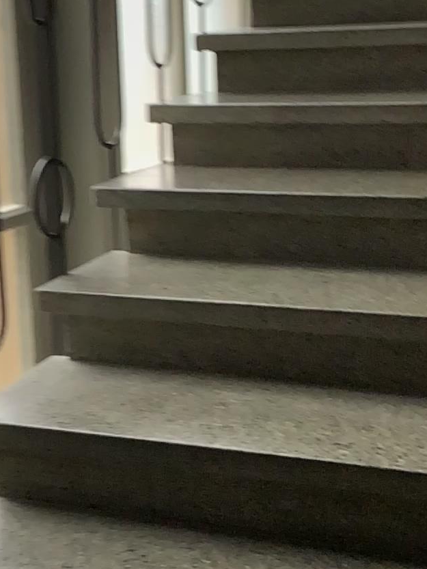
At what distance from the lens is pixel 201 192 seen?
2423mm

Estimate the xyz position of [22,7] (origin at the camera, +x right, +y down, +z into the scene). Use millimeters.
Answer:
(-485, -703, 2724)

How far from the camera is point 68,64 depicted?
295 cm

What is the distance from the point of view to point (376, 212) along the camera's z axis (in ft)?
7.50

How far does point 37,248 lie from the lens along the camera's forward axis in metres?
3.00

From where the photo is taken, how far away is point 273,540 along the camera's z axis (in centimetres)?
182

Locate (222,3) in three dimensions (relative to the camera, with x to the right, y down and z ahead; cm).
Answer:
(3, -88, 338)

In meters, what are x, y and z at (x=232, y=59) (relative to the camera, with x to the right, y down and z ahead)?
(0.06, -0.65, 3.11)

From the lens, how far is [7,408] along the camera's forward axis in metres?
2.03

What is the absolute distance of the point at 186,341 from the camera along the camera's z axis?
84.4 inches

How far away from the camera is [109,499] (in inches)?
75.7

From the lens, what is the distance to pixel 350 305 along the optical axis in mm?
2067
